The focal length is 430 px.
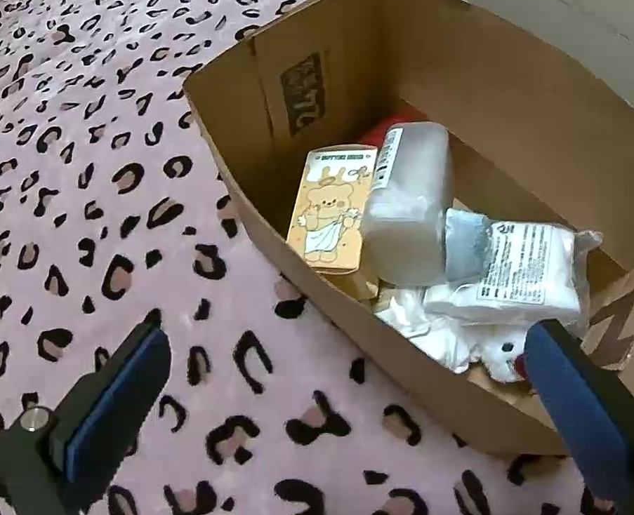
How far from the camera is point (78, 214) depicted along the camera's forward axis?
0.37 m

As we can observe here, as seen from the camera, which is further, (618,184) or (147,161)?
(147,161)

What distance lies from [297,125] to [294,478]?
231 mm

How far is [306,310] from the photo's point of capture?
301 mm

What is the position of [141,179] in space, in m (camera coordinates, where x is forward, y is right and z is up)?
(0.378, -0.166, 0.069)

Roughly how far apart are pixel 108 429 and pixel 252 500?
21.3 cm

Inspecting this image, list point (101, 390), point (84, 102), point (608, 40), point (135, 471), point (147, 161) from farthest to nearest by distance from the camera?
point (608, 40) > point (84, 102) > point (147, 161) > point (135, 471) > point (101, 390)

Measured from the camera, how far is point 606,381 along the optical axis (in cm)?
7.6

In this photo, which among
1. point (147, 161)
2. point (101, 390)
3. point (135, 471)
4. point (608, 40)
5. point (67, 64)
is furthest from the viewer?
point (608, 40)

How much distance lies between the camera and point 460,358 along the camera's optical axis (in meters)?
0.25

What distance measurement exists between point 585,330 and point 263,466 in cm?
21.6

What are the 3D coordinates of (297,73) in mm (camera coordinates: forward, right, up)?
(233, -12, 106)

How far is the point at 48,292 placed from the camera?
33.6 cm

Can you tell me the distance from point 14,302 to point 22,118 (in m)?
0.30

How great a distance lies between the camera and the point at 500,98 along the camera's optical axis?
0.747ft

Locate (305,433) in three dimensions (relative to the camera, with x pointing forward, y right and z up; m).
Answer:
(0.270, -0.009, -0.118)

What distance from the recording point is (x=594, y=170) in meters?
0.20

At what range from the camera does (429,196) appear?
0.22 metres

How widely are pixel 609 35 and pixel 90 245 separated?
3.599 ft

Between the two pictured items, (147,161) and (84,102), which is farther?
(84,102)

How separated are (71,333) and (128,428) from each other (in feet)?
0.90

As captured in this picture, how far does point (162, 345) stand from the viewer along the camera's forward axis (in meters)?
0.11

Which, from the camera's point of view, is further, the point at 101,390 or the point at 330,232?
the point at 330,232
